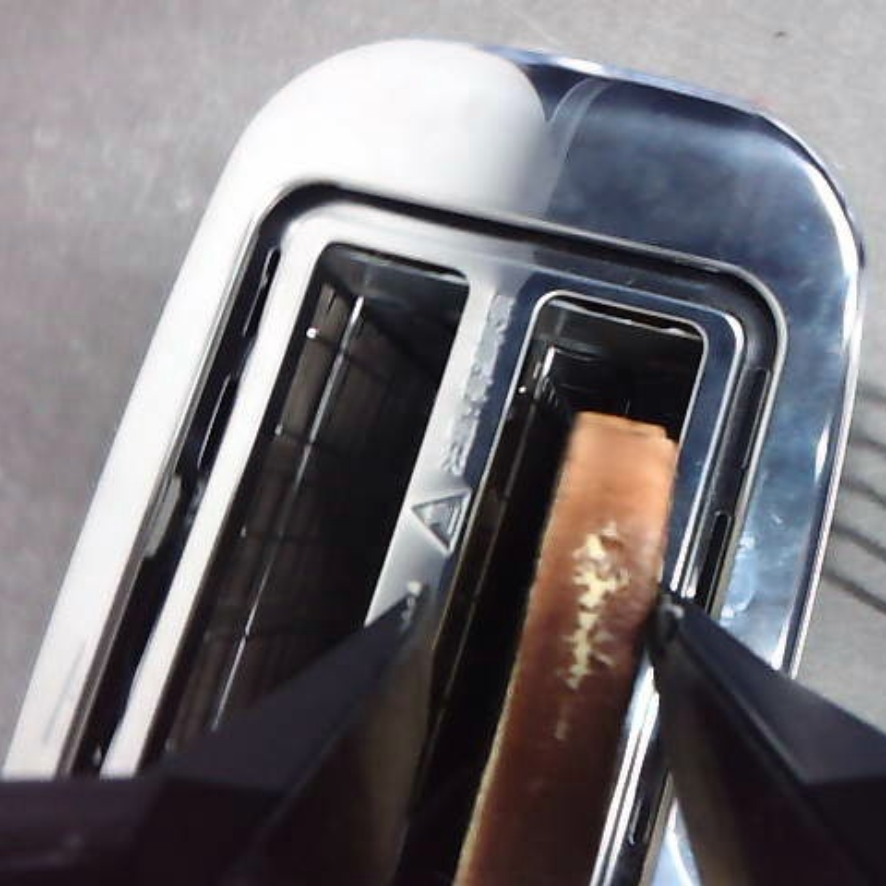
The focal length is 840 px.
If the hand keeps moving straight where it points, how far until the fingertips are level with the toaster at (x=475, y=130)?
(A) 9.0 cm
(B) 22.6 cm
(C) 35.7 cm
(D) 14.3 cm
A
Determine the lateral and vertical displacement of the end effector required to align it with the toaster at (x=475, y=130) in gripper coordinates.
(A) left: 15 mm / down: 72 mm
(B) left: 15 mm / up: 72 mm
B
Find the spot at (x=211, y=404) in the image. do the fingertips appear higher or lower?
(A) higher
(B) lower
B
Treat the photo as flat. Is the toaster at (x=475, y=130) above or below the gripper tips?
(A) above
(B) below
A
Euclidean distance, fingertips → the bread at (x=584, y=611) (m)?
0.012 m
